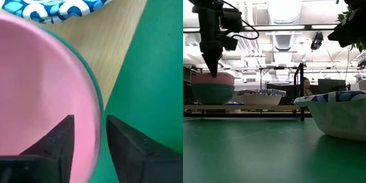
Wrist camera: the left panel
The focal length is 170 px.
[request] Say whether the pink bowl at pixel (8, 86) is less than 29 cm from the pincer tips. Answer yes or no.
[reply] Yes.
